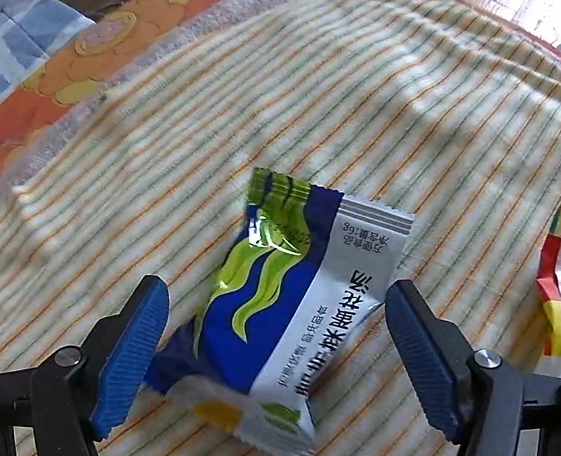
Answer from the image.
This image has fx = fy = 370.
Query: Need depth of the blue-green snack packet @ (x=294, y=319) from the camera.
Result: 0.119 m
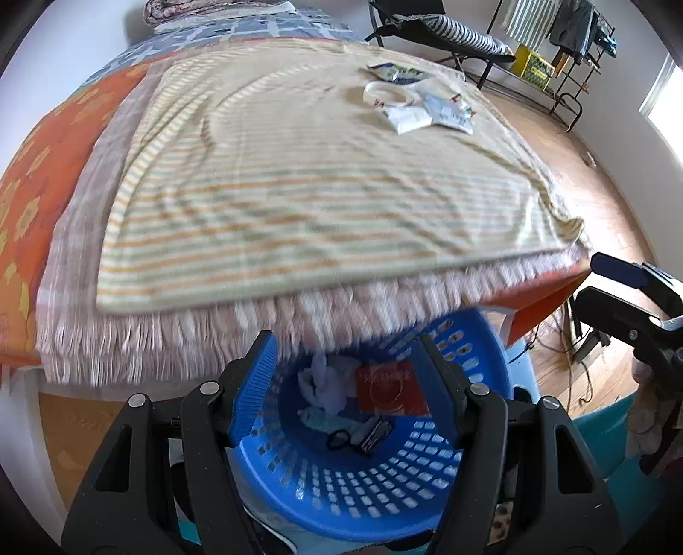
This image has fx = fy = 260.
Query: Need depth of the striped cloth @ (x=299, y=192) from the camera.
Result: 0.180 m
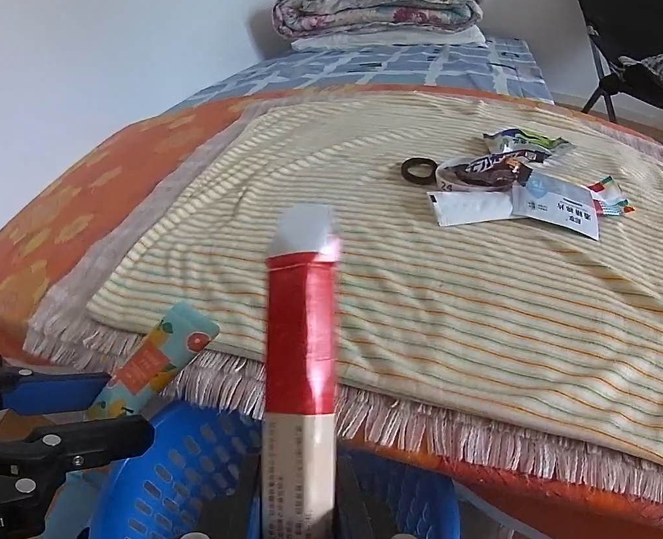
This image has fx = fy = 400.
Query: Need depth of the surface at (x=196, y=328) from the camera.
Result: 0.172 m
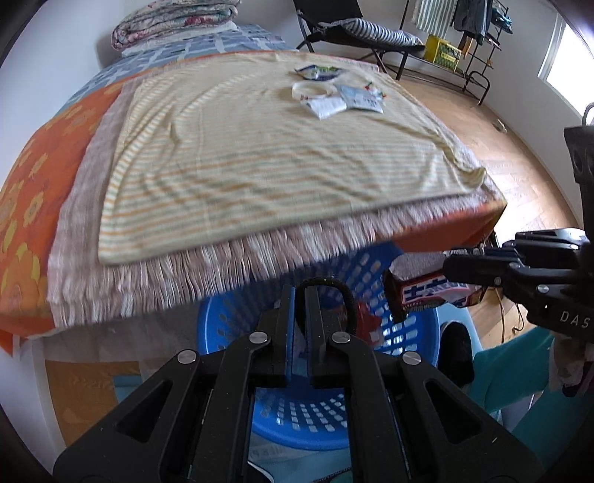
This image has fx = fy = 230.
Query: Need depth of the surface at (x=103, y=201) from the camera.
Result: 0.170 m
